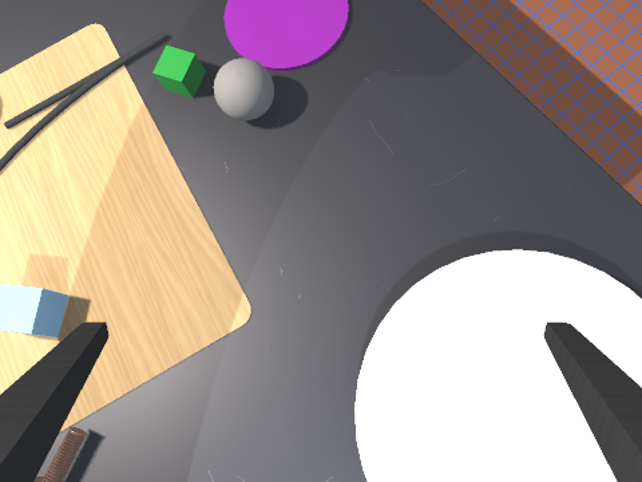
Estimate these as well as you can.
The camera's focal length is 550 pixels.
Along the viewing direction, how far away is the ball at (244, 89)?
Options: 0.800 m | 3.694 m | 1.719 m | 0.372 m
0.372 m
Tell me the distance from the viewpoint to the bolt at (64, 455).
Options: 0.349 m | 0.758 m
0.349 m
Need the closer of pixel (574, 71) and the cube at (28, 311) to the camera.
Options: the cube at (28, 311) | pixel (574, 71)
the cube at (28, 311)
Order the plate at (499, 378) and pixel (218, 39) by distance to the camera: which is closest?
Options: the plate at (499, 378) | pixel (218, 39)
the plate at (499, 378)
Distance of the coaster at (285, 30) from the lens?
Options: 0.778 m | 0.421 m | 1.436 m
0.421 m
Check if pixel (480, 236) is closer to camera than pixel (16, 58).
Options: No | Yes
Yes
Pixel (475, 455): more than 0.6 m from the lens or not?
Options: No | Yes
No
